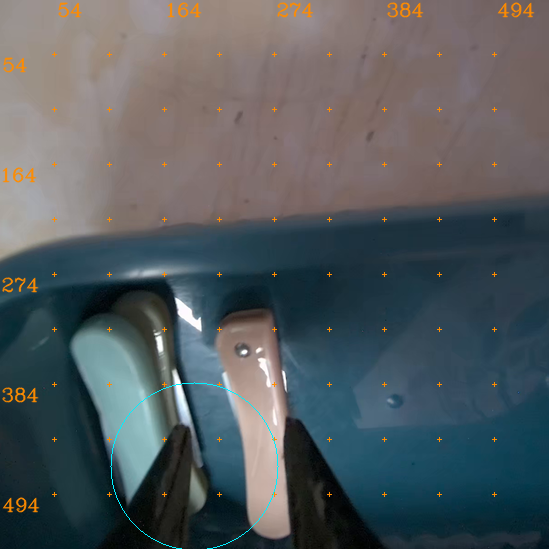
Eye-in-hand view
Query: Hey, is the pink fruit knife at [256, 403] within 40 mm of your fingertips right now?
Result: yes
